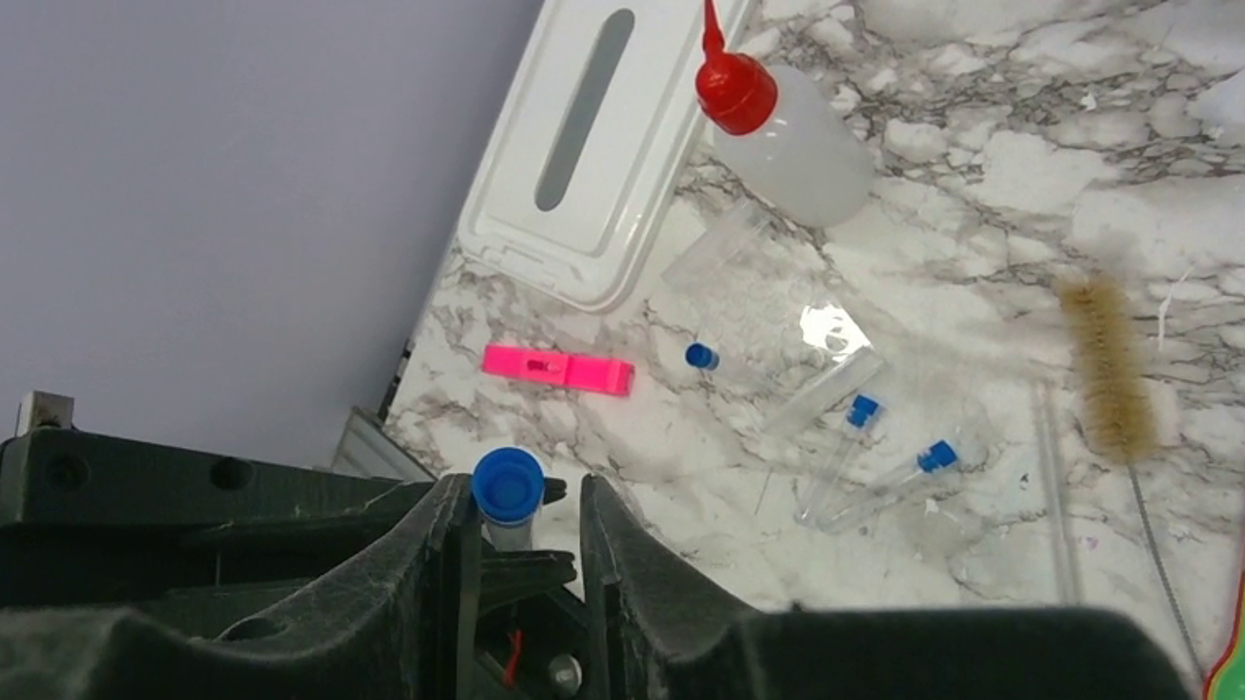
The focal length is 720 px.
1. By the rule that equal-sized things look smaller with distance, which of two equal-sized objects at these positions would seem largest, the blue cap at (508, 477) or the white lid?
the blue cap
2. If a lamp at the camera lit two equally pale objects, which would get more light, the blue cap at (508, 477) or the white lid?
the blue cap
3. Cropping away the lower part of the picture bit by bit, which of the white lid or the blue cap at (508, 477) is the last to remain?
the white lid
